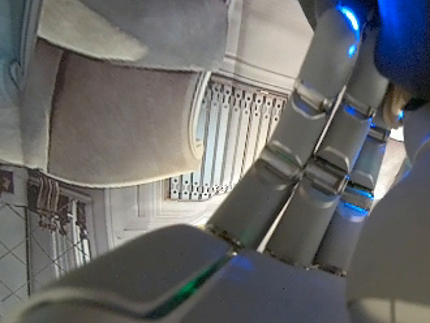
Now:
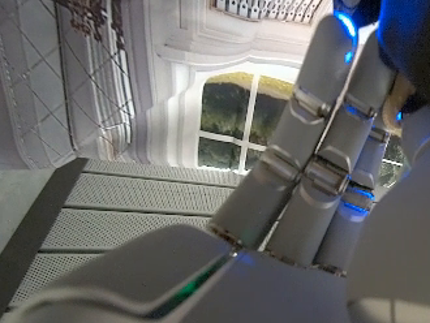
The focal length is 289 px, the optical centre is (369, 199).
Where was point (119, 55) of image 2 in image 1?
[82, 240]
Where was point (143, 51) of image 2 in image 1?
[105, 234]
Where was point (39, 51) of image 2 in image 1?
[7, 242]
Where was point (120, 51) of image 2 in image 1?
[83, 237]
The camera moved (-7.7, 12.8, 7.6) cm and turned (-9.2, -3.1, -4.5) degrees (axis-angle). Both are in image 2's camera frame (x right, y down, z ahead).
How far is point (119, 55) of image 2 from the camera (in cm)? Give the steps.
Match in image 1: (82, 240)
Lens distortion: small, but non-square pixels can throw off triangulation
Estimated depth ≈ 38.0 cm
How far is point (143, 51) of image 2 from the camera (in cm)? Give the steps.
Match in image 1: (105, 234)
Lens distortion: small, but non-square pixels can throw off triangulation
Estimated depth ≈ 38.1 cm
